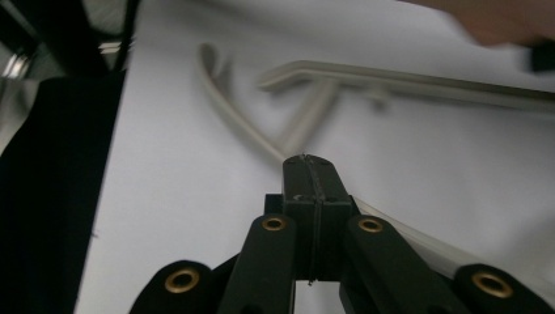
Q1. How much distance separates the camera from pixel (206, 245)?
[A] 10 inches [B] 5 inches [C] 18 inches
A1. B

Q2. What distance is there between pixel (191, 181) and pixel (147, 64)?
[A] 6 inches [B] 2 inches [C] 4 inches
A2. C

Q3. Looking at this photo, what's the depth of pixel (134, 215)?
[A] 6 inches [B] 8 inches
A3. A

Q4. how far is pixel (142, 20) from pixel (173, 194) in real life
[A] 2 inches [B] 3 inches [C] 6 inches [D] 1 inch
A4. C

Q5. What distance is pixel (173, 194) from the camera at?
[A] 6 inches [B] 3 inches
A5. A

